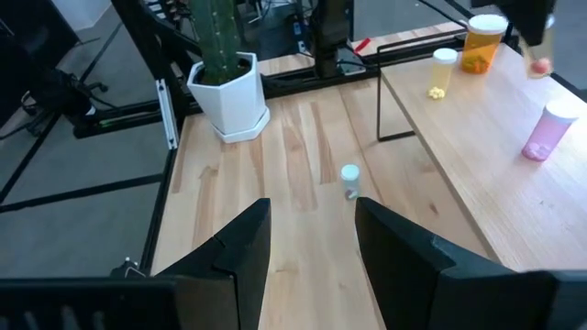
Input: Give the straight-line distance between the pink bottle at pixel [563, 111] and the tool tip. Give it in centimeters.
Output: 28.9 cm
